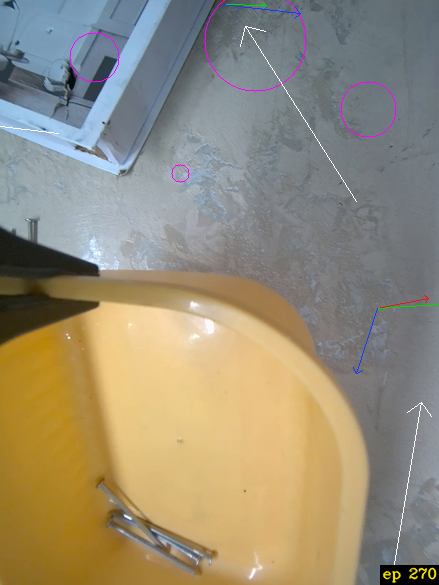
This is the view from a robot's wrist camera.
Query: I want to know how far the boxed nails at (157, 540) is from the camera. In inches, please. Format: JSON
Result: {"estimate_in": 7.5}
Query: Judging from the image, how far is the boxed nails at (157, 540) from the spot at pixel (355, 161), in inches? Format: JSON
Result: {"estimate_in": 12.9}
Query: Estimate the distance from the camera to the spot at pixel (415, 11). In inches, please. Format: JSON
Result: {"estimate_in": 7.5}
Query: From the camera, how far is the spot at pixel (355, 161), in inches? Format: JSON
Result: {"estimate_in": 7.6}
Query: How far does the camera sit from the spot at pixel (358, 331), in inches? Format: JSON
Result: {"estimate_in": 7.4}
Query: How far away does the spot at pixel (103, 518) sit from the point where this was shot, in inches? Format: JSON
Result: {"estimate_in": 7.6}
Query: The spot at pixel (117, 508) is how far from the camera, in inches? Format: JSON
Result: {"estimate_in": 7.8}
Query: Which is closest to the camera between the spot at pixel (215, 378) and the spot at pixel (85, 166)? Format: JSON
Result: {"estimate": "spot at pixel (215, 378)"}
